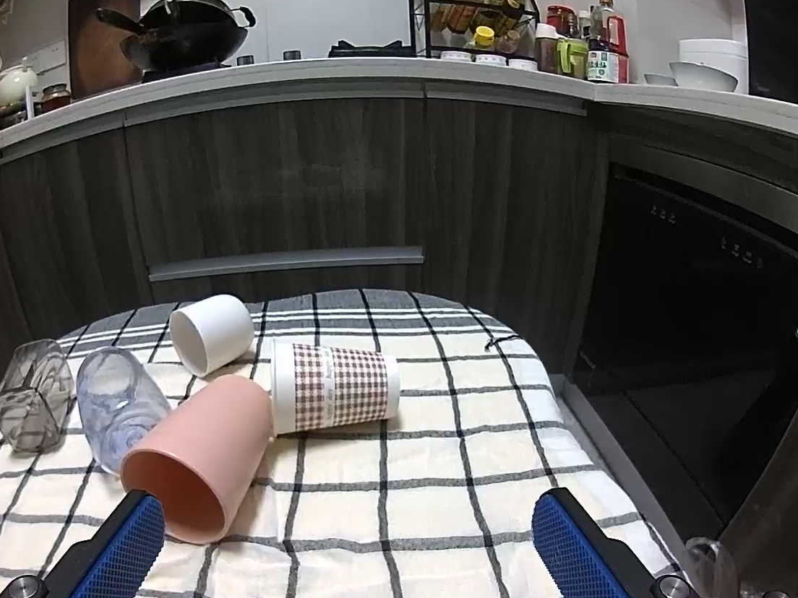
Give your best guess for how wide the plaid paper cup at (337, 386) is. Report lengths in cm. Approximately 5.9 cm.
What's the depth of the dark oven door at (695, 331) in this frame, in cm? Approximately 57.0 cm.
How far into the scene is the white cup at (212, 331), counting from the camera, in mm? Approximately 384 mm.
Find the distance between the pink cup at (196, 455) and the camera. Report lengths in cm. Approximately 22.5 cm.
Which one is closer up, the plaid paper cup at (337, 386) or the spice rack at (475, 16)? The plaid paper cup.
